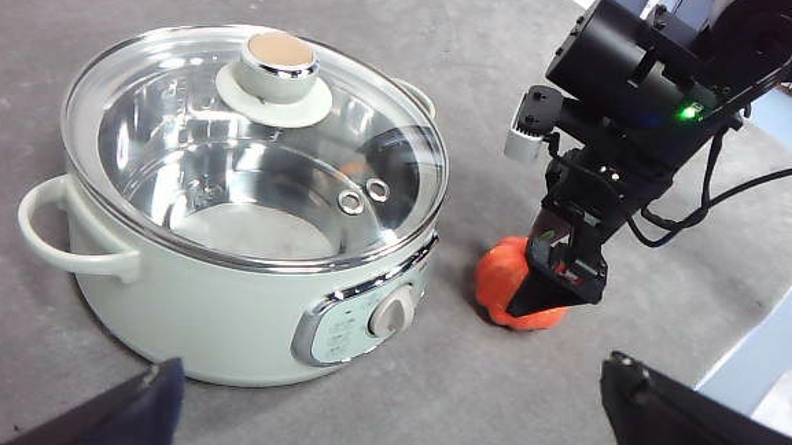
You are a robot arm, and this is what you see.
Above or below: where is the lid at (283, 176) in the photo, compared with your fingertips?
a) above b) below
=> a
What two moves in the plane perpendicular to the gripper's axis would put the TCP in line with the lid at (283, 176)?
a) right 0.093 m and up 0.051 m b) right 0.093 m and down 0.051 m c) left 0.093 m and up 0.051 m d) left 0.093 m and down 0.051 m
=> d
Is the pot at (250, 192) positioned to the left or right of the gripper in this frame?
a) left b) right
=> a
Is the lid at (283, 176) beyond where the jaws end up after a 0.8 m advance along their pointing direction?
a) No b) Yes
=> a
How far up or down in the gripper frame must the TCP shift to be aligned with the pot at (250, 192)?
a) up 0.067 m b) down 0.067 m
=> b
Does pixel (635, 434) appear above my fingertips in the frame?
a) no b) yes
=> a
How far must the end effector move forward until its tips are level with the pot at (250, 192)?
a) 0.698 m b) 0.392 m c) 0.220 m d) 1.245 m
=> b
